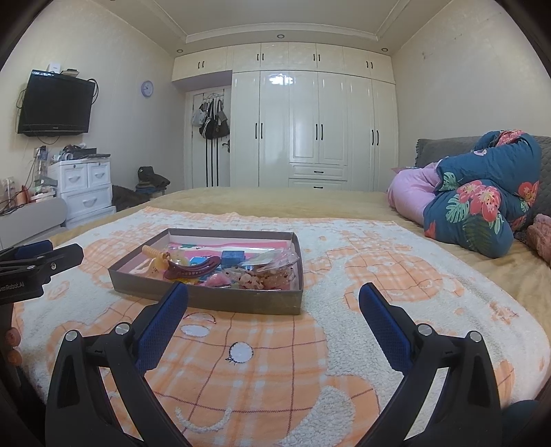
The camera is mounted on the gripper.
State how much farther from the camera pixel (x=159, y=204) is than pixel (x=154, y=210). Report lengths in cm.
roughly 15.8 cm

Which object lies further away from the lens, pixel (x=385, y=325) or pixel (x=299, y=405)?
pixel (x=299, y=405)

How far do you reckon pixel (x=154, y=210) is from pixel (x=250, y=227) (cm)?
roughly 50.3 cm

